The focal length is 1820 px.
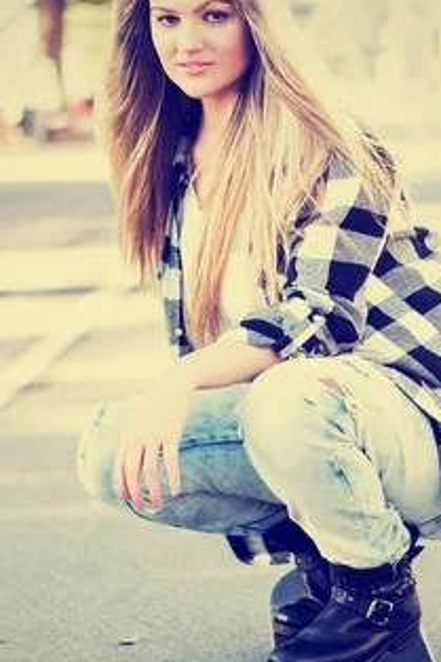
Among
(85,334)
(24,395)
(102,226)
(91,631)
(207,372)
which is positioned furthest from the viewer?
(102,226)

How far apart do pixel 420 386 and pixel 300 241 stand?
38cm

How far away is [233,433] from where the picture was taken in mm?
3837

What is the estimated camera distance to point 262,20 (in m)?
3.77

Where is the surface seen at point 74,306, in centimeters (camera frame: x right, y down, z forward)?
(-89, -15, 1114)

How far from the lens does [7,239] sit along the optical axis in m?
16.4

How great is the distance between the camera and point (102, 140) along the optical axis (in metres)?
4.15

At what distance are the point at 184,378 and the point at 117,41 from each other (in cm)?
92

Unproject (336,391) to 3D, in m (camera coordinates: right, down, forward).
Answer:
(0.23, 0.12, 3.55)

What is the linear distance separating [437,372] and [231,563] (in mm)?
1658

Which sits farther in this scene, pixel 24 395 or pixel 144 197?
pixel 24 395

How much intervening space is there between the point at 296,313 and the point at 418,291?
0.96ft

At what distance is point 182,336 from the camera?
4028mm

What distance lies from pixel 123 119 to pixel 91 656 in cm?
126

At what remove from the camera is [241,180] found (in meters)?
3.79

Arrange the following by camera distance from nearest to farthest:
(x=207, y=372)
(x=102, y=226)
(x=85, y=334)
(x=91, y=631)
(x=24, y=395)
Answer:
(x=207, y=372)
(x=91, y=631)
(x=24, y=395)
(x=85, y=334)
(x=102, y=226)

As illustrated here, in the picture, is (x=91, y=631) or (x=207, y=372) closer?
(x=207, y=372)

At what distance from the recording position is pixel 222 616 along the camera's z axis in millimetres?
4611

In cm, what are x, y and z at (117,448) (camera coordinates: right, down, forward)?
(-22, 25, 383)

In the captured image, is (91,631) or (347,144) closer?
(347,144)

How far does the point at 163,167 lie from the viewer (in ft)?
13.4

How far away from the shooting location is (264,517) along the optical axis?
3.96 m

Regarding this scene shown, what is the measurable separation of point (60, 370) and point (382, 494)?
5213 mm
